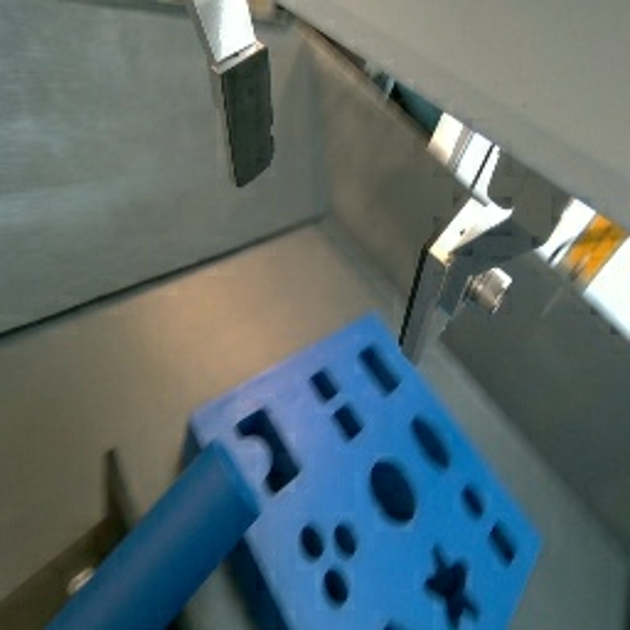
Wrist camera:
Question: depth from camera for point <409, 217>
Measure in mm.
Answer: It's about 531 mm away.

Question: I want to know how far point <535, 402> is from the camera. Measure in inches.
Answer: That's 18.6 in.

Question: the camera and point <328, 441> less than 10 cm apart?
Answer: No.

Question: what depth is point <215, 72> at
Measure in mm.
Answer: 136 mm from the camera.

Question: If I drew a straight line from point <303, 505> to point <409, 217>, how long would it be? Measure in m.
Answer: 0.356 m

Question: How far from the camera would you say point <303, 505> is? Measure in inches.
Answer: The depth is 10.9 in.

